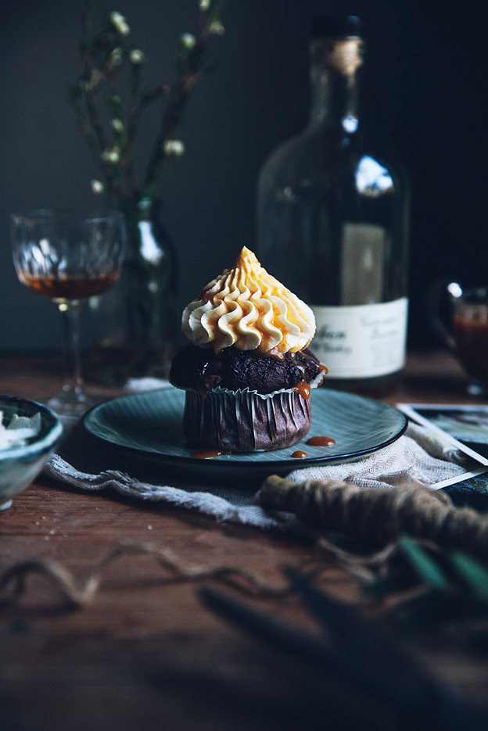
Determine whether the cupcake at (246, 362) is narrower than 6 centimeters. Write 1 for yes and 0 for no.
Answer: 0
Does the glass vase at (138, 303) or the beige linen napkin at (244, 505) sit farther from the camera?
Answer: the glass vase
Give an estimate of the overall length of the stemmed glass at (69, 274). A rough figure will do.
Answer: 13 centimeters
Figure out the length of the glass bottle at (339, 223). A rough figure will do.
Answer: 25 centimeters
Of the cupcake at (246, 362) and the glass bottle at (339, 223), which is a longer way from the camera?
Answer: the glass bottle
How long is it, the glass vase at (138, 303)? A rough figure will do.
Answer: 13 centimeters
Edge to edge, how wide is the glass bottle at (339, 223)? A rough figure will do.
Answer: 10 centimeters
The teal ceramic plate at (170, 448) length? A rough figure will do.
Answer: 17 centimeters
